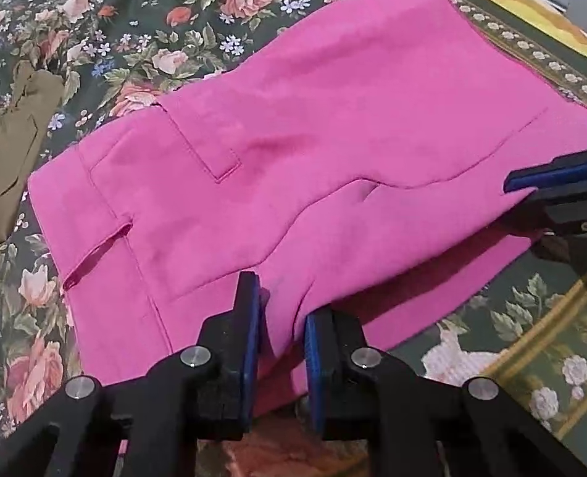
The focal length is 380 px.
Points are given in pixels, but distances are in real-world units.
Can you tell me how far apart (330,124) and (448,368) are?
142mm

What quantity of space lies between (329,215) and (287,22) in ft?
0.807

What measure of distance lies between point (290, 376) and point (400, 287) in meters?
0.051

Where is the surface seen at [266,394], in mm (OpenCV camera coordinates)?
(-9, 53, 121)

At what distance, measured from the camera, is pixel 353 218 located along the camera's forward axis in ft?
0.439

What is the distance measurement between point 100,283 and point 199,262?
0.158 ft

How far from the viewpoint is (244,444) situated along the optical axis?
11.6 cm

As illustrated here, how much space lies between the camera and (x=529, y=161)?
0.169 meters

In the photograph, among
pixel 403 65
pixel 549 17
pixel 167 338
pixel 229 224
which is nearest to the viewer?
pixel 167 338

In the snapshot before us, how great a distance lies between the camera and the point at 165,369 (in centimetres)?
7.8

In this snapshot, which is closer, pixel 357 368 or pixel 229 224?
pixel 357 368

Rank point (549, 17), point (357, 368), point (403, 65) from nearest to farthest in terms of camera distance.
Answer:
point (357, 368)
point (403, 65)
point (549, 17)

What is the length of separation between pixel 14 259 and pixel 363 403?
0.257 meters

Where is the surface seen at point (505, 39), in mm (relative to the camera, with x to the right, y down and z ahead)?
(189, -166, 260)

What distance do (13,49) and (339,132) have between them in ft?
1.839

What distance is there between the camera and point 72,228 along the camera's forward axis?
16.7 centimetres

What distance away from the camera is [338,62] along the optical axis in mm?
234

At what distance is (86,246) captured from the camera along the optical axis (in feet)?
0.527

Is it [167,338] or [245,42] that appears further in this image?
[245,42]

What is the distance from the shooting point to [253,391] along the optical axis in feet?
0.268

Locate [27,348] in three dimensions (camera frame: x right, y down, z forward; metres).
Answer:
(-0.162, 0.074, 0.185)

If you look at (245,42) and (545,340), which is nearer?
(545,340)

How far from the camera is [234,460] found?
114 millimetres
